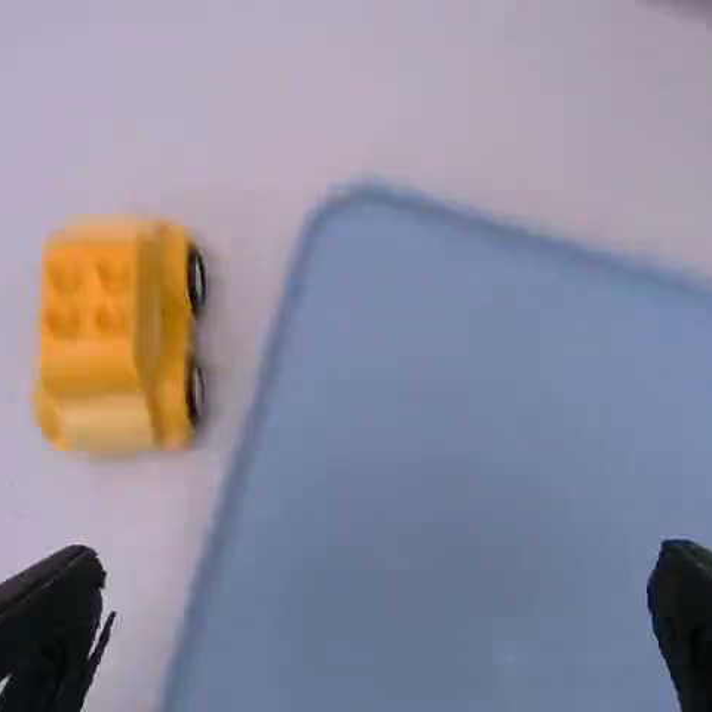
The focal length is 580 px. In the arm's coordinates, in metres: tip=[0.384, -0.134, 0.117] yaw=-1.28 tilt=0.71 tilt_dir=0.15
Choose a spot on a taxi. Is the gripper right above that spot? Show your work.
Taxi: pixel (116, 335)
Where the gripper would land: (337, 535)
Error right in the image ≈ -0.082 m
Error up in the image ≈ 0.071 m
Image right, in the arm's axes = (cos(yaw), sin(yaw)) = (cos(-1.28), sin(-1.28)) = (0.287, -0.958)
Image up, in the arm's axes = (-sin(yaw), cos(yaw)) = (0.958, 0.287)
Move = error right * image right + error up * image up = -0.082 * (0.287, -0.958) + 0.071 * (0.958, 0.287) = (0.044, 0.099) m
Target = tip + move = (0.384, -0.134) + (0.044, 0.099) = (0.428, -0.035) m
Length of the move = sqrt(0.044^2 + 0.099^2) = 0.108 m
Lined up (within 0.02 m)? 0.108 >= 0.02, so no
